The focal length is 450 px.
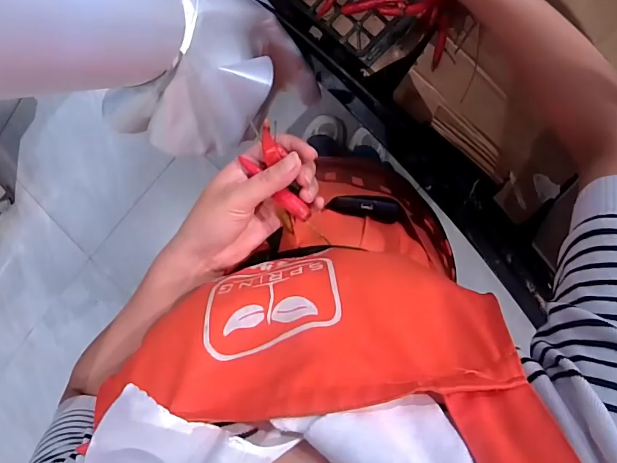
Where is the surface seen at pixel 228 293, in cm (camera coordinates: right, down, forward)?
(-5.3, 4.2, 29.7)

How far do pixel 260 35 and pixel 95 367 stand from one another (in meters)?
0.351

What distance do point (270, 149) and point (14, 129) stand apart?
5.094ft

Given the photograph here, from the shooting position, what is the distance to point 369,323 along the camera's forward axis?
247 mm

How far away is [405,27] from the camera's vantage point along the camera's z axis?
17.50 inches

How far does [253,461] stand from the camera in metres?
0.182

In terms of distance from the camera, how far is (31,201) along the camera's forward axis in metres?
1.481

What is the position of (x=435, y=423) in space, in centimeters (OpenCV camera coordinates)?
(6.5, 9.1, 19.7)

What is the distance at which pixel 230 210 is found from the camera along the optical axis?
0.324m

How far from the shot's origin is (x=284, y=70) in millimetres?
482

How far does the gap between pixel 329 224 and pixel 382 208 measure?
59 mm

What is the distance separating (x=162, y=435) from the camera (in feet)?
0.670

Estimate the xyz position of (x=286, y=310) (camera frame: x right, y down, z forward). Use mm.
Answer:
(-13, 47, 267)

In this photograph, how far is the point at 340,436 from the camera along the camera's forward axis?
0.183m

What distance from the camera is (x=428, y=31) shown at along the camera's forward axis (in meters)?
0.447
